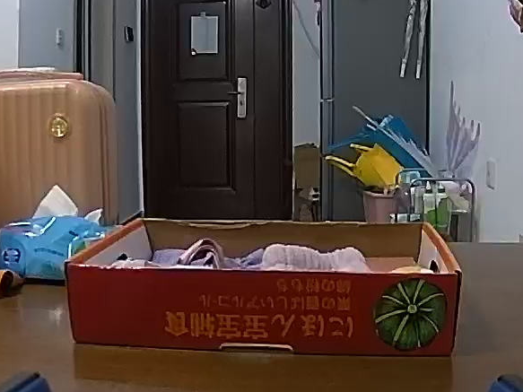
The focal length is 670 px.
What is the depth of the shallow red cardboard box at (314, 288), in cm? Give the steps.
Physical size: about 32.5 cm
Edge pixels: (66, 283), (461, 291)
Size in pixels = sqrt((461 - 66)^2 + (291 - 283)^2) = 395 px
Distance from the camera = focal length * physical size / size in pixels = 670 * 32.5 / 395 = 55.1 cm
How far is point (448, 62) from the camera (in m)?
2.863
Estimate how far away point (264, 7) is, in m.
5.005
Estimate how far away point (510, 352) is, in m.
0.533
